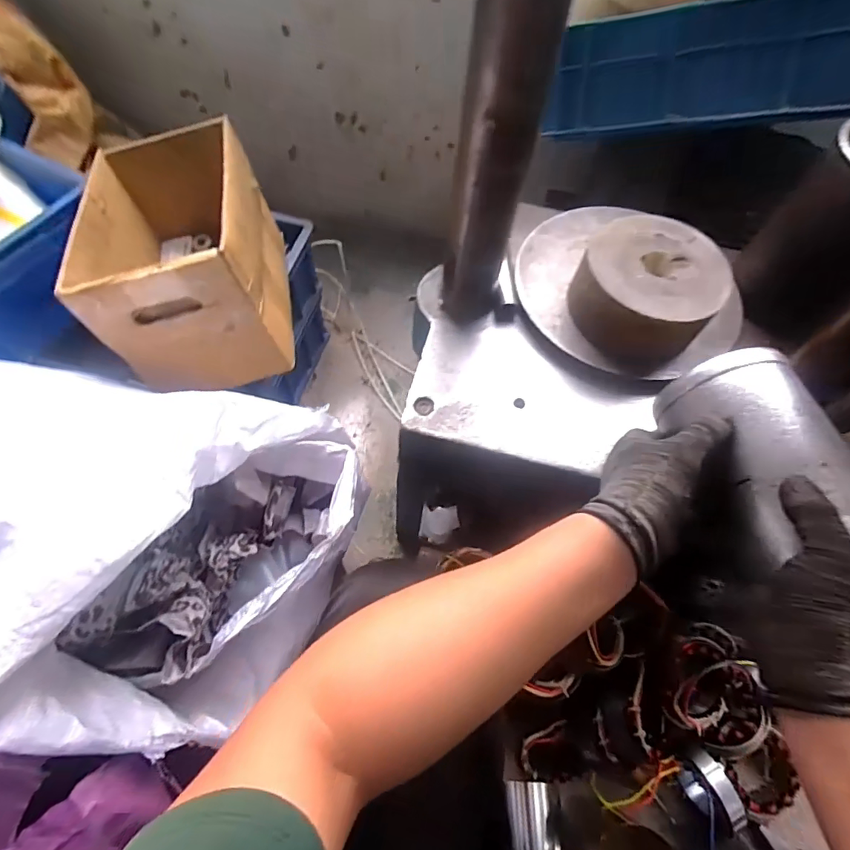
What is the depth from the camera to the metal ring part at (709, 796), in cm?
68.8
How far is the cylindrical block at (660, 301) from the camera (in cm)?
52.1
